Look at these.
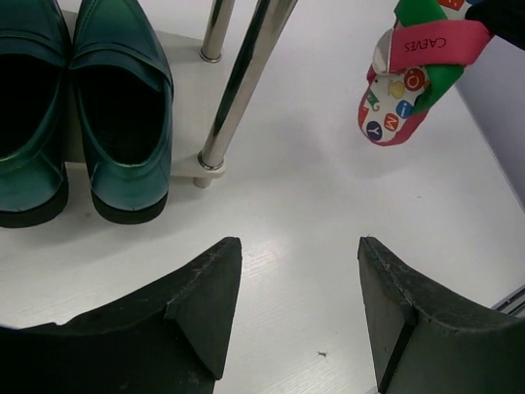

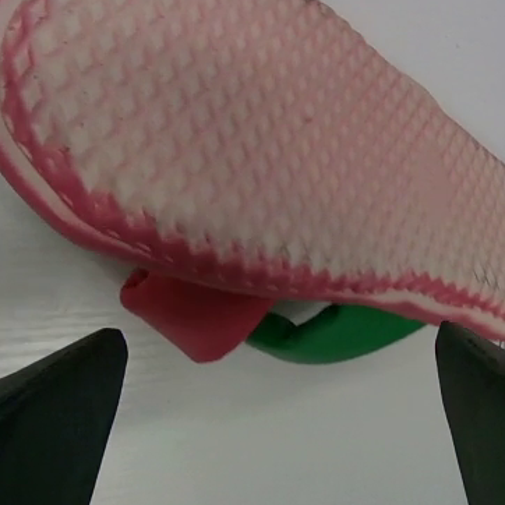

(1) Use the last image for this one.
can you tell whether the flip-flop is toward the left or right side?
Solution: Left.
